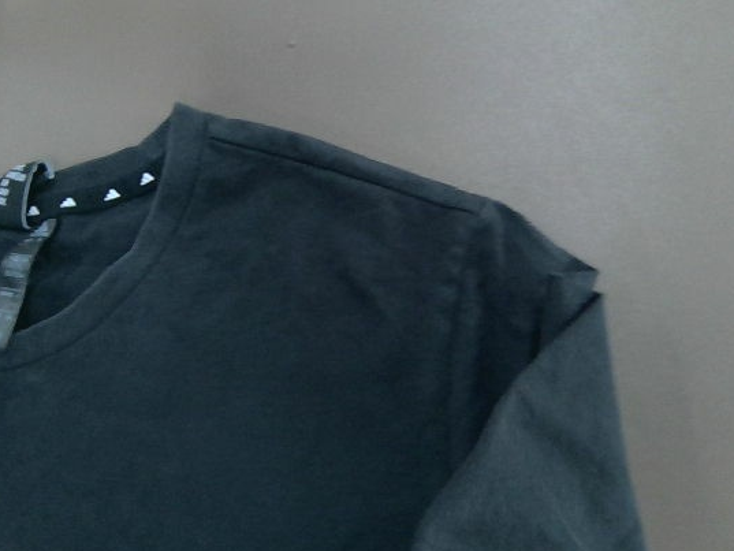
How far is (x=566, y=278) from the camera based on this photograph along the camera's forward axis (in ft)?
0.814

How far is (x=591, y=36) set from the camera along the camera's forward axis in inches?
10.83

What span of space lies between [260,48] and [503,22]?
11.3 centimetres

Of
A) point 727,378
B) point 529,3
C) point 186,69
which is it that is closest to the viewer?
point 727,378

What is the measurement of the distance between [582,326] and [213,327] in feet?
0.491

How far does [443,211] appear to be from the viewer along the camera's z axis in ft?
0.855

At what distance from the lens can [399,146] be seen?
27.8cm

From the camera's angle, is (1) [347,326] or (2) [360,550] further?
(1) [347,326]

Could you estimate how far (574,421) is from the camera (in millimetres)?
223

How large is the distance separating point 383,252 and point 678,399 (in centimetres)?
12.5

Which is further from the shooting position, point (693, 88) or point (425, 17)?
point (425, 17)

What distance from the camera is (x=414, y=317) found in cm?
25.4

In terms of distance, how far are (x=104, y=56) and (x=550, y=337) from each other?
0.821 ft

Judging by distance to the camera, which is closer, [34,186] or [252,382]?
[252,382]

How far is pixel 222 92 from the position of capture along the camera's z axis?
29.9 centimetres

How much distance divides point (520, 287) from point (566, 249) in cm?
2.6

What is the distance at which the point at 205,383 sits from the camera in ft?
0.863

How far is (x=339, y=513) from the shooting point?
0.783 feet

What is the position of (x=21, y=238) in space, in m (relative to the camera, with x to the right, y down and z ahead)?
(-0.162, -0.017, 0.293)

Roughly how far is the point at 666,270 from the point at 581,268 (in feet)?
0.104

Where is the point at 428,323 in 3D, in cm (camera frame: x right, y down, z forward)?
(2.5, 1.9, 25.3)

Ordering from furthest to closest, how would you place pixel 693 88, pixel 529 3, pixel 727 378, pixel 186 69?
pixel 186 69, pixel 529 3, pixel 693 88, pixel 727 378

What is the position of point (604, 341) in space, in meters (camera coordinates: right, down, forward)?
(0.089, 0.025, 0.238)
